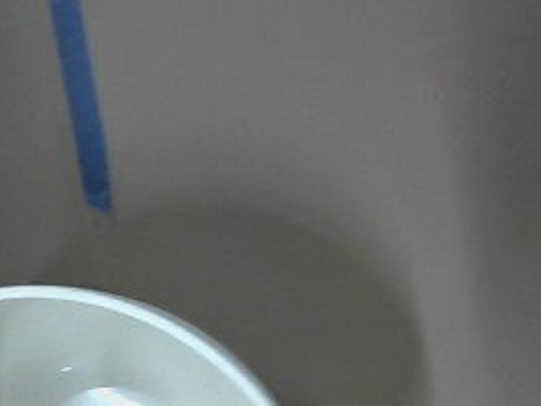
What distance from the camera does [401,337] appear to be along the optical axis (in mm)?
304

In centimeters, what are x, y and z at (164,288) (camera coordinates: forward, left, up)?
(31.2, 3.5, -2.8)

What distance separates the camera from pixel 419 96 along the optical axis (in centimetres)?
29.8

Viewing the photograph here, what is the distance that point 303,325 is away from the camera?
307 millimetres

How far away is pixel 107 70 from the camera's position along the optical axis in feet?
1.01

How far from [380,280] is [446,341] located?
2.9 cm

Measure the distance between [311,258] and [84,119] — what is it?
8.5cm

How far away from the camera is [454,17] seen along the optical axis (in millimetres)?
295

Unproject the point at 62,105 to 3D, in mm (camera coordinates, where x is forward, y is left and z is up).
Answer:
(310, 67, 31)

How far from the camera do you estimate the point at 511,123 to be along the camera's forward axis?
0.970 feet

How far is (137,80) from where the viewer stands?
1.007ft

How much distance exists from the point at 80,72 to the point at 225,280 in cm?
8.1

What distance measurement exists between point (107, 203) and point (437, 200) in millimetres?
106

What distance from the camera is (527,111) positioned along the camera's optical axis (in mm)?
295

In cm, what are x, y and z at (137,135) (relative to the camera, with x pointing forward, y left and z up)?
(30.8, 4.3, 2.1)

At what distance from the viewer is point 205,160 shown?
1.006ft

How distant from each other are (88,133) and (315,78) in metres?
0.07

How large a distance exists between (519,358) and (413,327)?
3.5 cm
